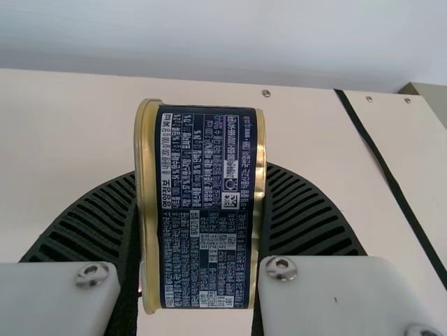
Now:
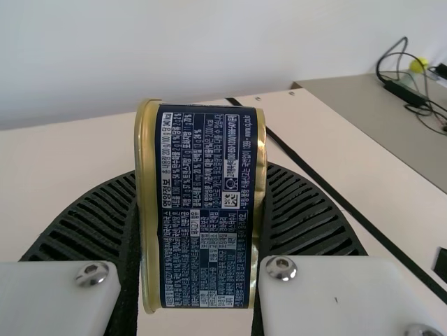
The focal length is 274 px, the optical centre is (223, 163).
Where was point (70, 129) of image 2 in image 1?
[162, 88]
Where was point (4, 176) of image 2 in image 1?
[86, 135]
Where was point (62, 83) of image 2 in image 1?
[166, 28]
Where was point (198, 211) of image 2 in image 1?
moved
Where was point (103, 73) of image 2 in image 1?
[213, 27]
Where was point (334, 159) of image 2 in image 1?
[440, 206]
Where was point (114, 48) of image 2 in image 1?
out of view
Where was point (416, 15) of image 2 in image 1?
out of view
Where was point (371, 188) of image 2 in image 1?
out of view
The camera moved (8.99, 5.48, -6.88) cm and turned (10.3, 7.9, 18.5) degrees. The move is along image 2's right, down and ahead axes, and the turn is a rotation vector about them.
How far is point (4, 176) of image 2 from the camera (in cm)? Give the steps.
Same point in image 1: (86, 135)
Lens distortion: small
Without the rotation = (86, 135) rotated by (-10.3, -7.9, -18.5) degrees = (39, 239)
Shift in y = 239 - 176 = 63 px
Pixels from centre = 239 - 163 = 76 px
Depth = (focal length * move down - pixels from centre * move ahead) / shift = (274 * 5.48 - 76 * (-6.88)) / 63 = (1501.52 - (-522.88)) / 63 = 2024.4 / 63 = 32.1 cm
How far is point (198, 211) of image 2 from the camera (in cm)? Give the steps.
Same point in image 1: it moved, so can't triangulate
Depth: about 10.3 cm
